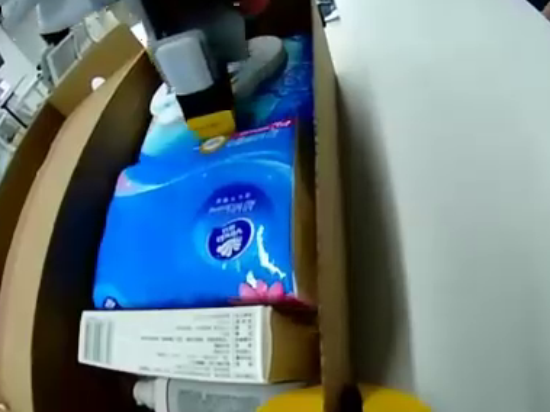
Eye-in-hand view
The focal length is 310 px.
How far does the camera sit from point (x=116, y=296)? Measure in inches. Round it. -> 5
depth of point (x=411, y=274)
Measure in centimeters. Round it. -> 15
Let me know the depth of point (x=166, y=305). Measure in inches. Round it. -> 5
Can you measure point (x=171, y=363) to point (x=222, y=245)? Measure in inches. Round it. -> 2
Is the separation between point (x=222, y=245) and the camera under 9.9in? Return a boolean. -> True
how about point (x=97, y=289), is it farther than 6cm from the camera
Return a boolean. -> True
